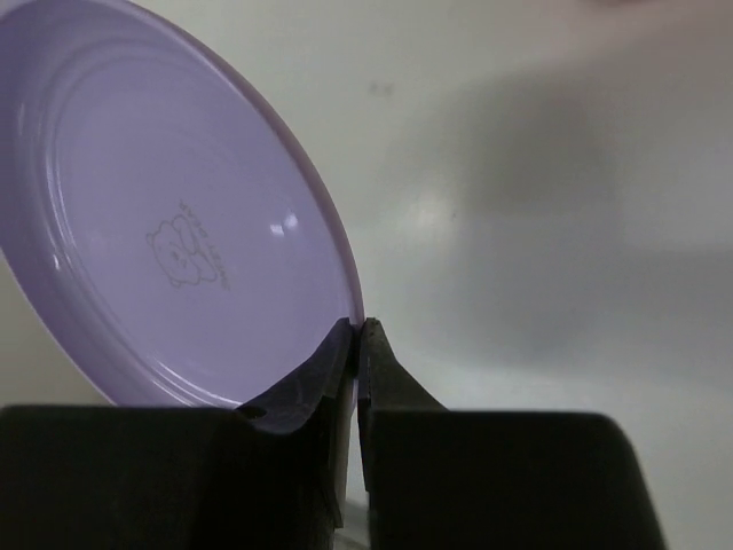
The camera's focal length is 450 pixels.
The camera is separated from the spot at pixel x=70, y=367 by seventy-two centimetres.
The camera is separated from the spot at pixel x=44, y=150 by twenty centimetres.
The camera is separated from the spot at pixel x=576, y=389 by thirty centimetres.
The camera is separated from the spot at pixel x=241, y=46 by forty-five centimetres.
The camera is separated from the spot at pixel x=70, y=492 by three centimetres.
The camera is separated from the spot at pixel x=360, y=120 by thirty-eight centimetres.
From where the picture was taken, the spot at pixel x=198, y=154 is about sixteen centimetres away.
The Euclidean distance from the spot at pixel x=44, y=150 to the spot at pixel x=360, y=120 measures twenty-four centimetres.
